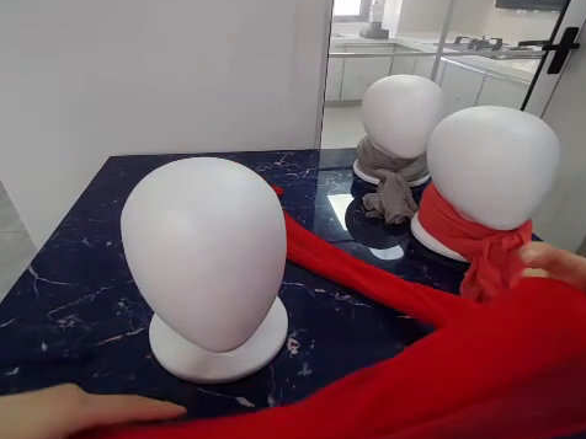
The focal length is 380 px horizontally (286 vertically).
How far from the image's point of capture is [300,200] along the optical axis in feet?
2.431

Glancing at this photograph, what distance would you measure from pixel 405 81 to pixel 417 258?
0.417 metres

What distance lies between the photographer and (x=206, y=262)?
1.108 feet

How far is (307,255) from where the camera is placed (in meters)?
0.608

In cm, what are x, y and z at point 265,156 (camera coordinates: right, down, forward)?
(-6.6, -20.1, 91.4)

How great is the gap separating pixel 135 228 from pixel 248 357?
0.235 m

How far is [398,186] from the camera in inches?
28.90

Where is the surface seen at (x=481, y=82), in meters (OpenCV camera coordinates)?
(1.102, -1.050, 2.114)

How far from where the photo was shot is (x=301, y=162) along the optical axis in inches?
34.99

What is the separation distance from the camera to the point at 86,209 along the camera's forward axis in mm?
726

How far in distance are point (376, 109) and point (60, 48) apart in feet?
2.121

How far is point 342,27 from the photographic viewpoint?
2863 millimetres

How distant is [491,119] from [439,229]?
229mm

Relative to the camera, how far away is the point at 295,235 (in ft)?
2.115

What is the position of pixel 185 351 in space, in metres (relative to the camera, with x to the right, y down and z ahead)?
(-0.118, 0.182, 0.469)

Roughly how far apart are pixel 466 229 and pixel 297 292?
0.870 feet

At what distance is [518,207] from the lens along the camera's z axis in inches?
20.64
